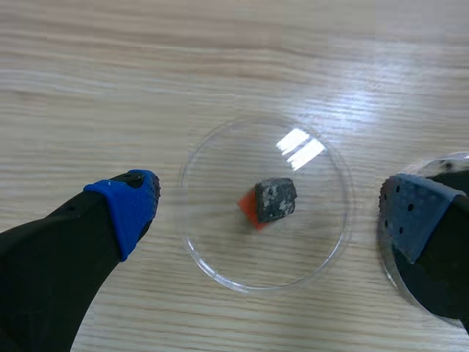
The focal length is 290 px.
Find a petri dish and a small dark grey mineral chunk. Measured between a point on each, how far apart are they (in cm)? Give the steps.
Petri dish: at (277, 258), depth ≈ 15.8 cm
Small dark grey mineral chunk: at (275, 193), depth ≈ 14.2 cm
Difference across the image ≈ 3.6 cm
Depth difference = 15.8 - 14.2 = 1.6 cm
Total distance = √(difference across the image² + depth difference²) = √(3.6² + 1.6²) = 3.9 cm
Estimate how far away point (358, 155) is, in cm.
16.8
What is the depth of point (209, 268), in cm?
15.7
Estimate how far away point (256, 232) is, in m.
0.160
